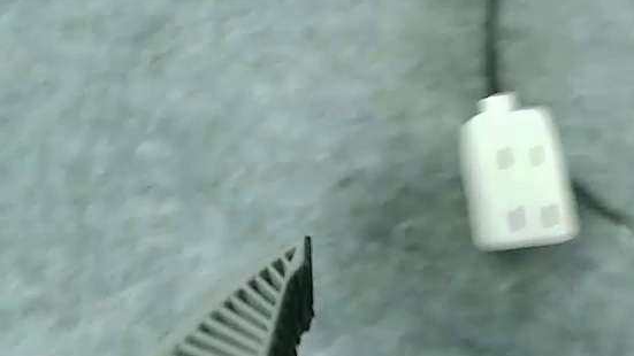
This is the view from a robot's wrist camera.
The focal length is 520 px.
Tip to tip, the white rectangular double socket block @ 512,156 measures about 5 centimeters.
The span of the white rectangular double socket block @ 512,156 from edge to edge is 3 centimeters.
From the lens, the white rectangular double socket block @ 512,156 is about 18 centimeters away.
